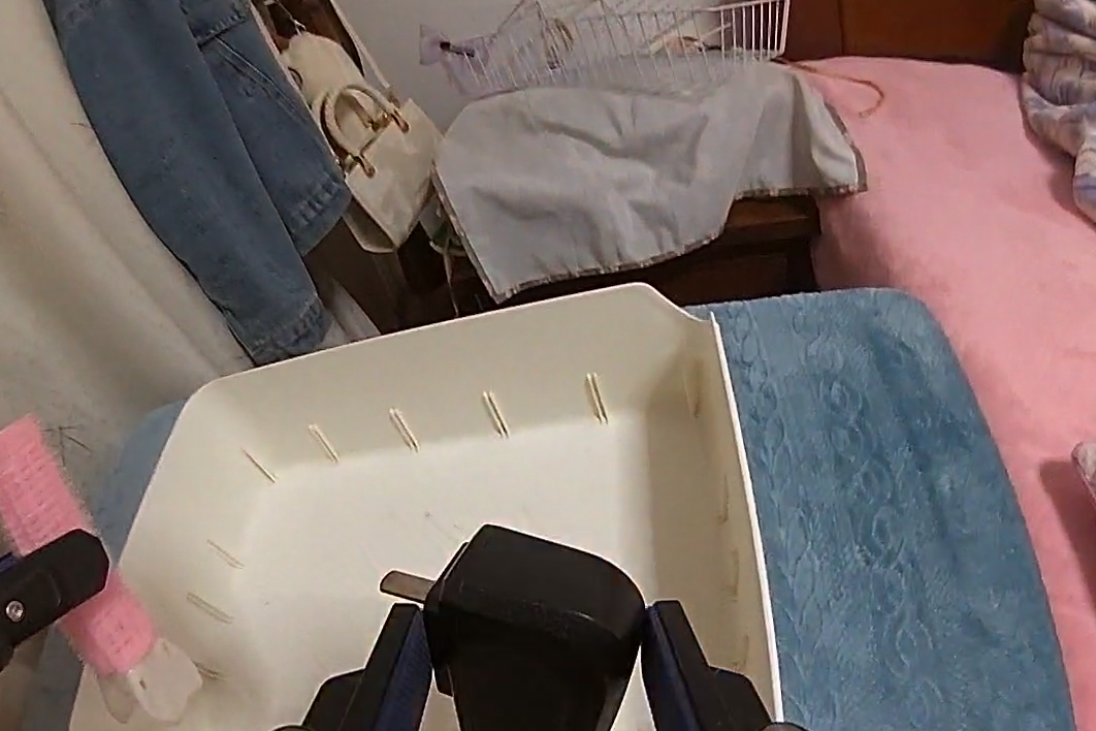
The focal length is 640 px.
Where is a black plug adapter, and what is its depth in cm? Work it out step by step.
Pixel: (528, 654)
Edges: (424, 626), (626, 687)
Size in the image = sqrt((626 - 424)^2 + (687 - 626)^2) = 211 px
Actual size ≈ 3.9 cm
Depth = focal length * actual size / size in the image = 640 * 3.9 / 211 = 11.8 cm
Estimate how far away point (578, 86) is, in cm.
79.0
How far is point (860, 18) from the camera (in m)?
0.751
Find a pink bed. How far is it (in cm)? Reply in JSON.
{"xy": [993, 242], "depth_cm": 51.8}
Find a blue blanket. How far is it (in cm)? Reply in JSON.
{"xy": [870, 468], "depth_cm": 29.4}
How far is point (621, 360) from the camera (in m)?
0.330
